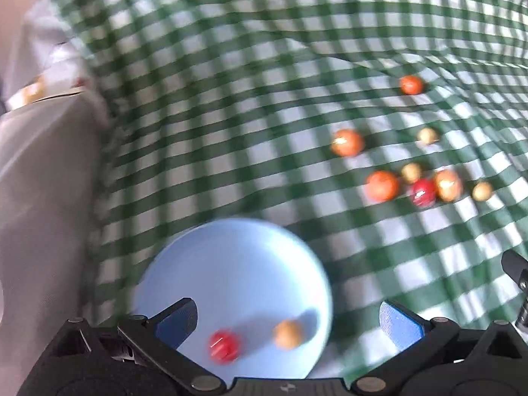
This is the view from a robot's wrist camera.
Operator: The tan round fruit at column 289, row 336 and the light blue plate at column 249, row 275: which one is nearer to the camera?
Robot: The tan round fruit
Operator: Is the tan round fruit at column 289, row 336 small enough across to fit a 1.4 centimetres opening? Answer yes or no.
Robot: No
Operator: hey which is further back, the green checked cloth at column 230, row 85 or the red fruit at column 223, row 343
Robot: The green checked cloth
